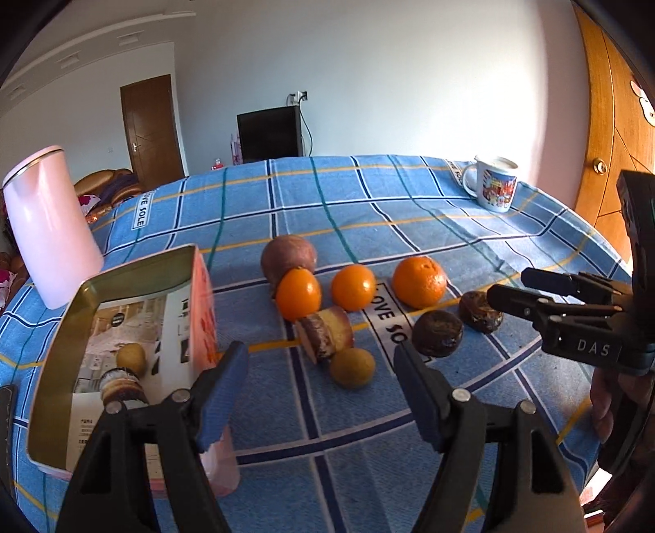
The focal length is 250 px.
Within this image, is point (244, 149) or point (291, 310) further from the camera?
point (244, 149)

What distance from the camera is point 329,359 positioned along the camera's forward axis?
0.502 feet

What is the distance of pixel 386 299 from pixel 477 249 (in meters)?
0.156

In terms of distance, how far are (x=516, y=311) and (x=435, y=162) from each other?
431 mm

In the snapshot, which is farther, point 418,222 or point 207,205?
point 207,205

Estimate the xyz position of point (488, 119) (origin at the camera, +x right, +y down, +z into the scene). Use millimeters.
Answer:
(780, -745, 780)

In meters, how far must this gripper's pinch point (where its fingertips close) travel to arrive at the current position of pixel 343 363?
0.022

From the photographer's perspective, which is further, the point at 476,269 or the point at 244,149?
the point at 244,149

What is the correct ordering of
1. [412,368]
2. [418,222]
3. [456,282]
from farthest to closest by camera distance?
[418,222] → [456,282] → [412,368]

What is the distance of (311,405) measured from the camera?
0.137 metres

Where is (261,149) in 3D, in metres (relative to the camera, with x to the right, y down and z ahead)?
(-0.454, -1.016, 1.710)

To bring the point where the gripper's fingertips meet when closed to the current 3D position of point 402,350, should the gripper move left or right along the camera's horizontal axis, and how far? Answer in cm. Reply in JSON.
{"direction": "right", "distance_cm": 3.6}

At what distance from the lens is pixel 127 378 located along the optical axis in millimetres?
115

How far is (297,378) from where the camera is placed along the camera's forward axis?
6.04 inches

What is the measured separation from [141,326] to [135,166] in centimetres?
427.2

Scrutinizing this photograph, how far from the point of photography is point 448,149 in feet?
3.316

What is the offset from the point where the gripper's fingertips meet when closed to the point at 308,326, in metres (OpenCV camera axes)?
(-0.007, -0.007, 0.019)

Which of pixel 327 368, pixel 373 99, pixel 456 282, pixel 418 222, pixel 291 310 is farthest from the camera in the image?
pixel 373 99

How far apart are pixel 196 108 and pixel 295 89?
6.828ft

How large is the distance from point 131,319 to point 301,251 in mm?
182

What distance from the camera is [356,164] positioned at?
0.413 meters

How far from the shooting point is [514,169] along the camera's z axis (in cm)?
31.7

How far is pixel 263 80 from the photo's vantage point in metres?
1.530

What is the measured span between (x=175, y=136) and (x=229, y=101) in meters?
1.995

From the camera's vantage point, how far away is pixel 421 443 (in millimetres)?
112

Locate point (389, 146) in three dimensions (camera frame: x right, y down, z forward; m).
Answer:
(0.389, -0.748, 1.225)

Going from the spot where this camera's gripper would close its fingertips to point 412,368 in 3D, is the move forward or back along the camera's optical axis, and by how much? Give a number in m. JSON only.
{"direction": "back", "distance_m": 0.041}
